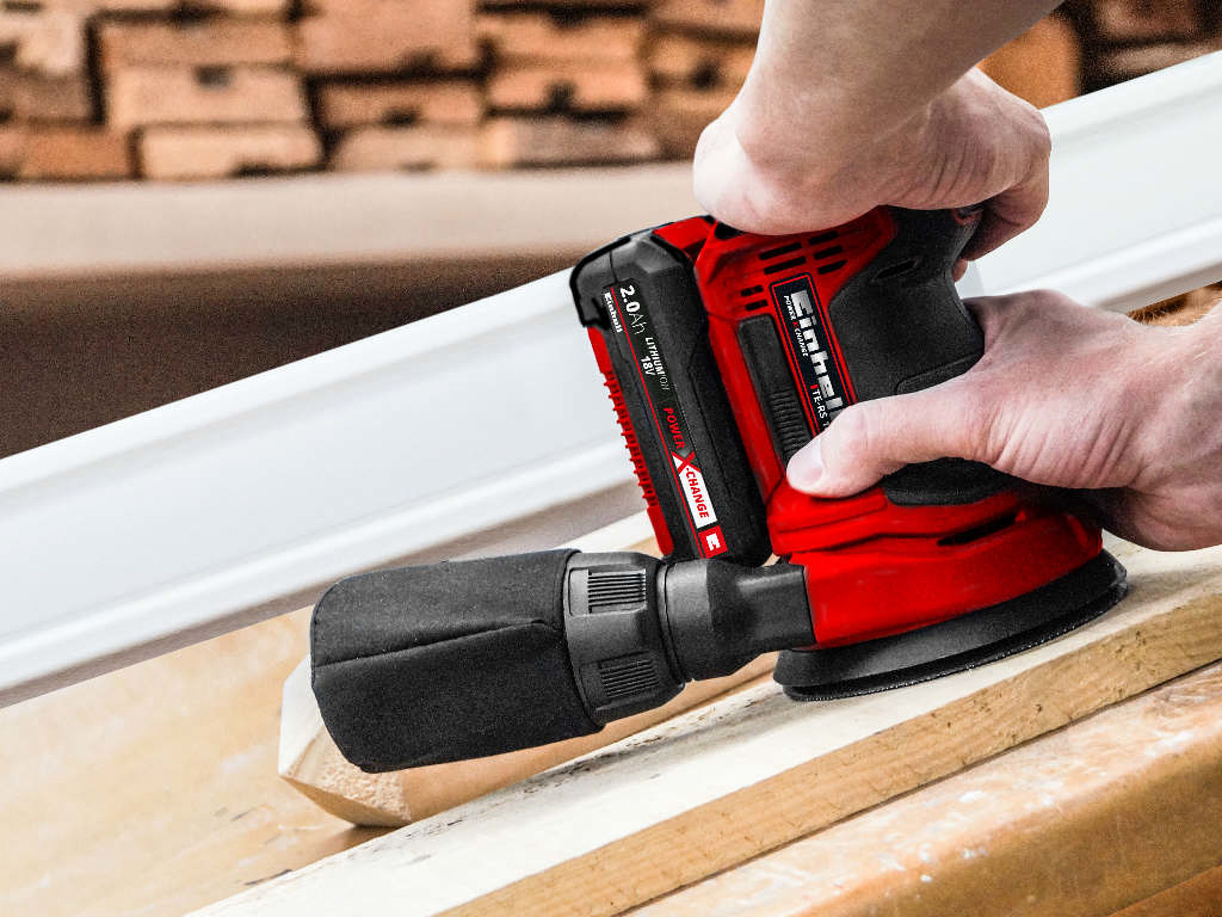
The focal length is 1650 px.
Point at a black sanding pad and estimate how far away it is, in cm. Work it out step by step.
Position in the image: (956, 637)
Opposite edges: (785, 691), (1127, 586)
Size in pixels = √((1127 - 785)² + (691 - 586)²) = 358 px
Actual size ≈ 12.4 cm
Distance from the camera = focal length · actual size / size in pixels = 1650 · 12.4 / 358 = 57.2 cm
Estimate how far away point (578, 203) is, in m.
0.81
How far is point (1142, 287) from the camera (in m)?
0.84
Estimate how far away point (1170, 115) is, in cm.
83.8
